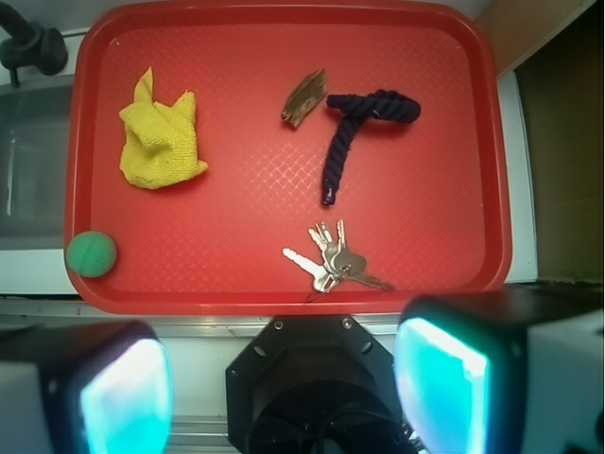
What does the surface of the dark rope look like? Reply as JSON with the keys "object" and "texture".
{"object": "dark rope", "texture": "twisted strands"}

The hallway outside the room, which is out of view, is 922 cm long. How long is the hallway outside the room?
The hallway outside the room is 922 cm long.

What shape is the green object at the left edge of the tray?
It is round like a ball.

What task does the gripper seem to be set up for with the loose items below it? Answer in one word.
Picking

Estimate the real-world distance between the surface at column 258, row 205 and the keys at pixel column 333, row 258. (Unit: millimeters) Use a full sentence.
The 3D distance between the surface at column 258, row 205 and the keys at pixel column 333, row 258 comes to 82 millimeters.

